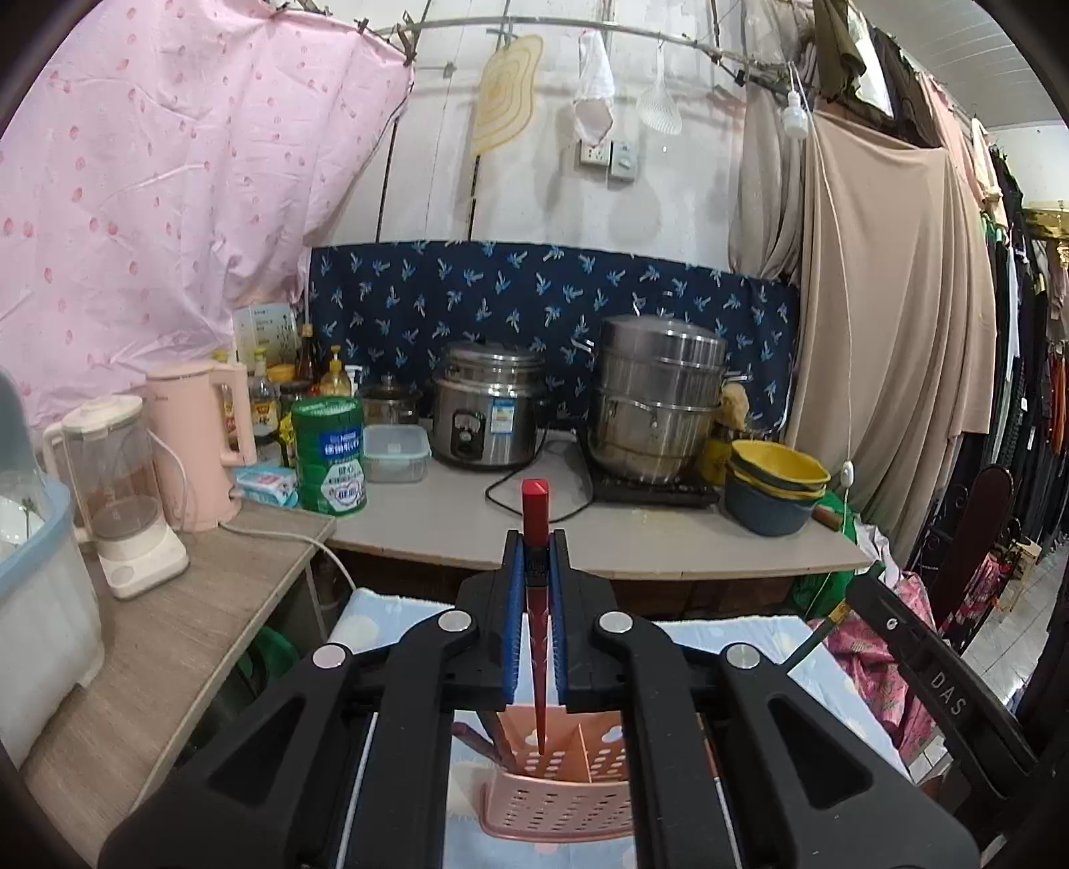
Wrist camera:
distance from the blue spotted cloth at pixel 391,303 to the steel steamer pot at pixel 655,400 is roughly 75.5 centimetres
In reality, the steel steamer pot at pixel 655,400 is 25.3 centimetres wide.
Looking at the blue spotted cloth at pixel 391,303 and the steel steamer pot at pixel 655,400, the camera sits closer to the steel steamer pot.
